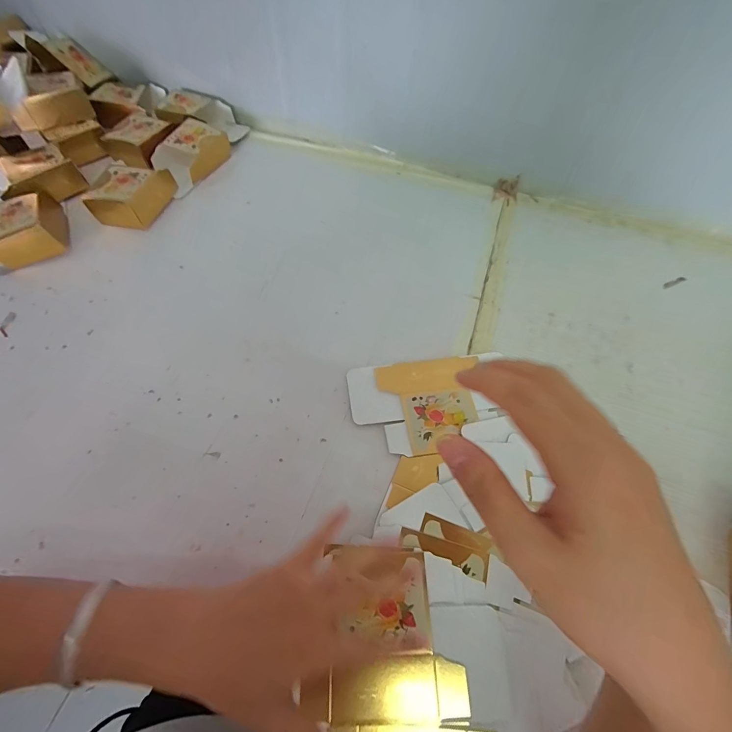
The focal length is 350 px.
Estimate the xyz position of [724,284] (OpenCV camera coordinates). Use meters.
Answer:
(0.507, -0.115, 0.489)

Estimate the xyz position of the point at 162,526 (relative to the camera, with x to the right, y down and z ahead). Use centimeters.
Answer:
(-18.6, 14.7, 31.7)

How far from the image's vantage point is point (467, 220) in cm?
53.7

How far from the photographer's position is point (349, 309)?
0.448m

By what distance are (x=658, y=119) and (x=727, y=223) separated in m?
0.187

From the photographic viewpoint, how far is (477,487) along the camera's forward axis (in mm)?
143

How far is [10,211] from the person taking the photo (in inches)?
17.28

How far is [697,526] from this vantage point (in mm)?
331

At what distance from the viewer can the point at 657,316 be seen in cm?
45.7

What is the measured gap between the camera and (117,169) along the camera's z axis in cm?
49.2

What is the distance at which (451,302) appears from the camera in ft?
1.510

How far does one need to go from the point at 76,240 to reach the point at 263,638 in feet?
1.847

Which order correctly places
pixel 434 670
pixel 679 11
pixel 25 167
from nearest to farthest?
pixel 434 670
pixel 679 11
pixel 25 167

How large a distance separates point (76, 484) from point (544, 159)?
755mm

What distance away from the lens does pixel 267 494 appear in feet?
1.099

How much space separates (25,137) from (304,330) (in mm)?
560

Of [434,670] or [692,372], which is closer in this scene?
[434,670]

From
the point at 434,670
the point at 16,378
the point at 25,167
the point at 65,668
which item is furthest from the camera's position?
the point at 25,167

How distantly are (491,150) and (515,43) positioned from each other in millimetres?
130

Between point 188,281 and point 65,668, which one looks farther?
point 188,281

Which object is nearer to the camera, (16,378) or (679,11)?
(16,378)

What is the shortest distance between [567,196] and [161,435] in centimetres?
67.4

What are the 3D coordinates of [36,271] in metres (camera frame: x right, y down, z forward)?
(-0.436, -0.125, 0.458)
